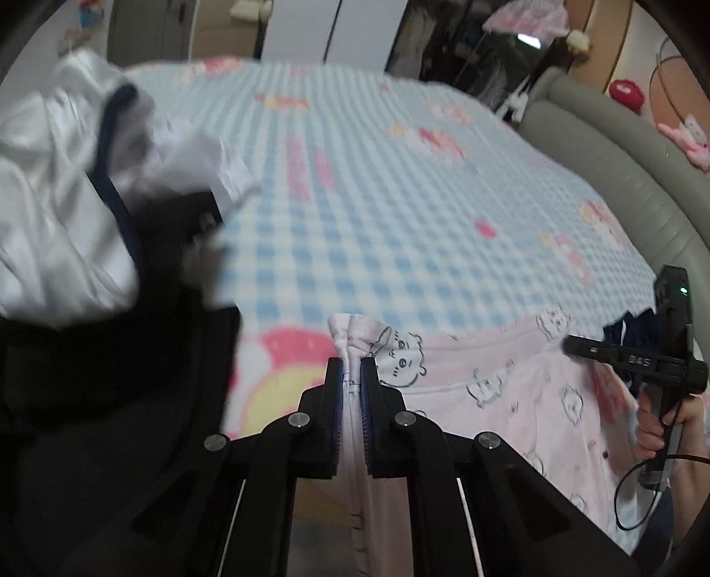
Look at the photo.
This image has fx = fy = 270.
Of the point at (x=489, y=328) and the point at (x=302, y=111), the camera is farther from the point at (x=302, y=111).
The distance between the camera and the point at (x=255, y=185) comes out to 26 cm.
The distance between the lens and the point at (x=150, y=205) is 11 cm.
